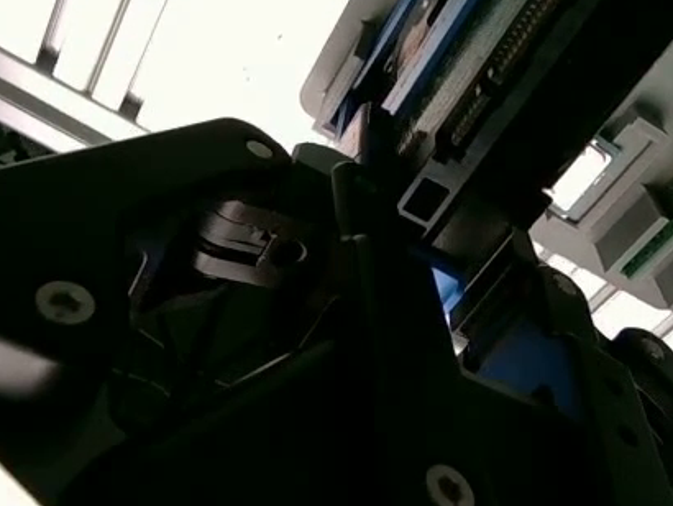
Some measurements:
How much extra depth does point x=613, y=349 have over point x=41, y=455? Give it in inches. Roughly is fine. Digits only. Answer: 2
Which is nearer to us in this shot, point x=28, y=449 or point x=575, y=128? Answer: point x=28, y=449
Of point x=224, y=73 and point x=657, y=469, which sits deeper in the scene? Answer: point x=224, y=73
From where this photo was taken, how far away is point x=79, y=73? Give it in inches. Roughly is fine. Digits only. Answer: 11
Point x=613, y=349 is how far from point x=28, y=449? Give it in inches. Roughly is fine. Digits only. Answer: 4
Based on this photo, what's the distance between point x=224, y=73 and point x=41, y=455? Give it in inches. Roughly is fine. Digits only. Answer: 9
